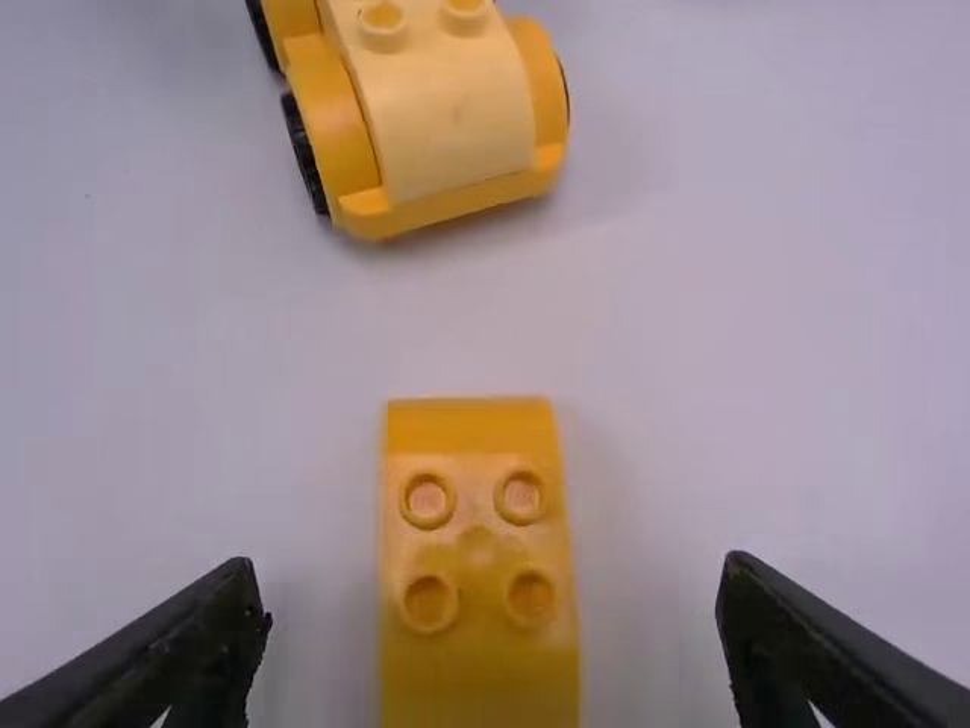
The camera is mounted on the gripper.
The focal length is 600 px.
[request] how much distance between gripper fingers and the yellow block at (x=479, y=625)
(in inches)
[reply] 0.3 in
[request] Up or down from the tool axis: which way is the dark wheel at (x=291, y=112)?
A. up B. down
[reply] A
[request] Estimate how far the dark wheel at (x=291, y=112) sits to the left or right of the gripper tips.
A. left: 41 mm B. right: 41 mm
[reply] A
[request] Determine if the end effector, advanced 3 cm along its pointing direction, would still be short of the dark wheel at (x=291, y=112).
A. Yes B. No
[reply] A
